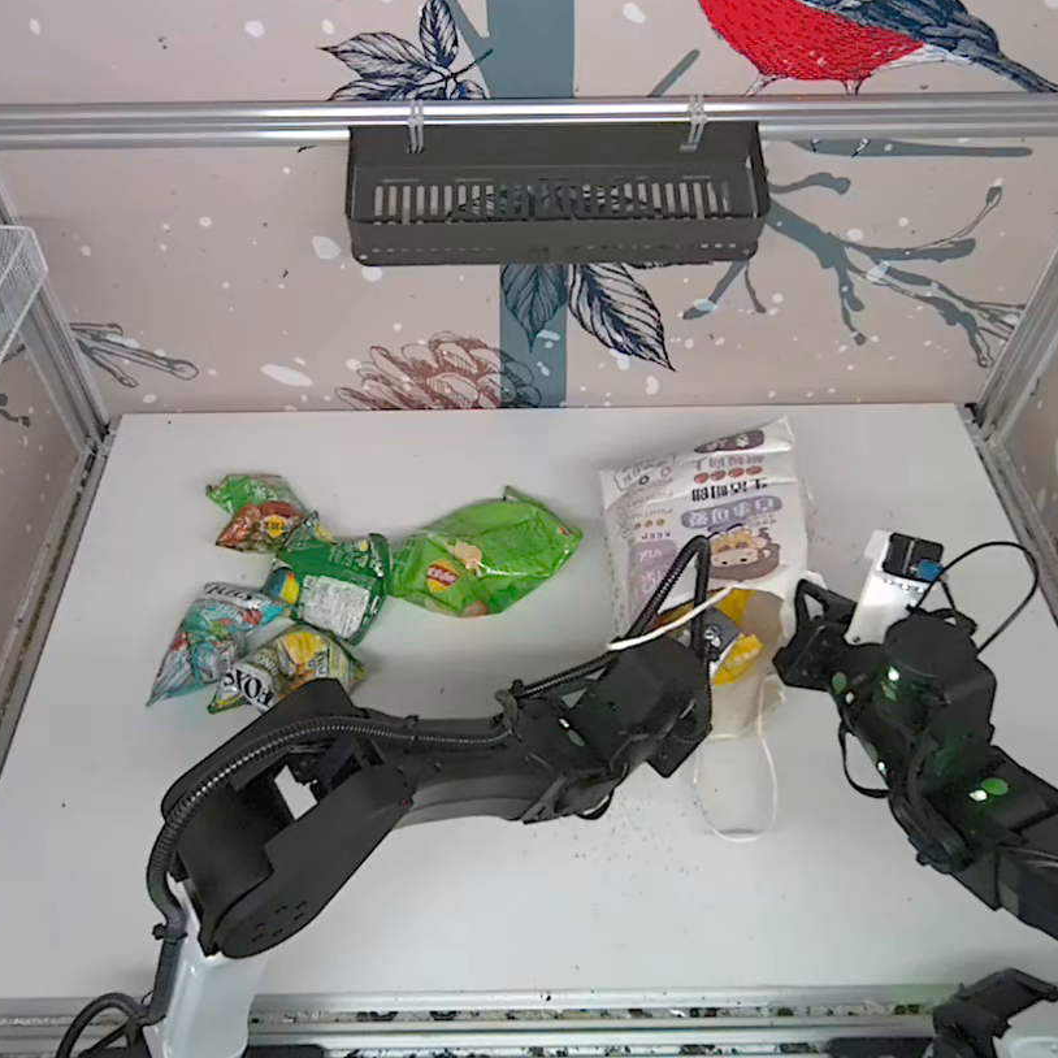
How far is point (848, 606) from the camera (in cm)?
74.3
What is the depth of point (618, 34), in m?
0.91
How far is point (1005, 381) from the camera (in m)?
1.20
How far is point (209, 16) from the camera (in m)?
0.90
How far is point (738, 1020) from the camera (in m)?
0.80
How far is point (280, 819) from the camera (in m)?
0.51
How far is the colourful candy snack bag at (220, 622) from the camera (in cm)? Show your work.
True size ≈ 18.1 cm
Endpoints: (154, 683), (285, 560)
Apparent size = √((285 - 154)² + (683 - 560)²) = 180 px
Focal length ≈ 940 px
Distance from the camera = focal length · true size / apparent size = 940 · 18.1 / 180 = 94.5 cm
